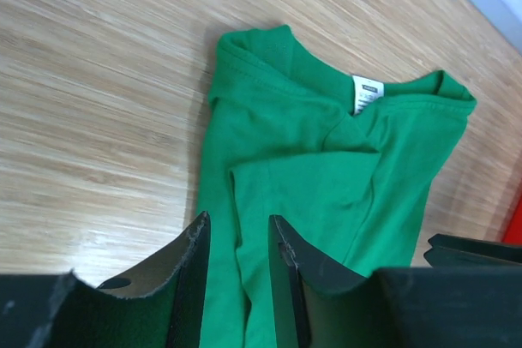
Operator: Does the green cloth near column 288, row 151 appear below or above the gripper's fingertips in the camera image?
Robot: above
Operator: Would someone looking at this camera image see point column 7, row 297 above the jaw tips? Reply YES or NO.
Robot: NO
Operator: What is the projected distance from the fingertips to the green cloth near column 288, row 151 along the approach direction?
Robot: 2.6 inches
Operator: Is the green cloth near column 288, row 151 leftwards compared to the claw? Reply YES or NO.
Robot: NO
